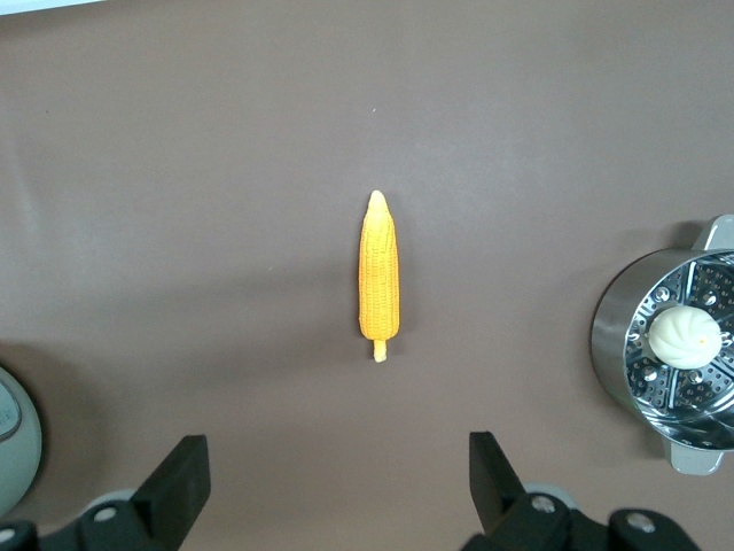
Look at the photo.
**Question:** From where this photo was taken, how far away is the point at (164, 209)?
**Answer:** 22.0 inches

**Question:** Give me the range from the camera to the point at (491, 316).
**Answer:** 22.7 inches

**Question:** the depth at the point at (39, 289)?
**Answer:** 22.4 inches

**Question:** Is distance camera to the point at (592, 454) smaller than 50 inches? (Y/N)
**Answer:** Y

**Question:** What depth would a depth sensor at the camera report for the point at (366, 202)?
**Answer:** 22.0 inches

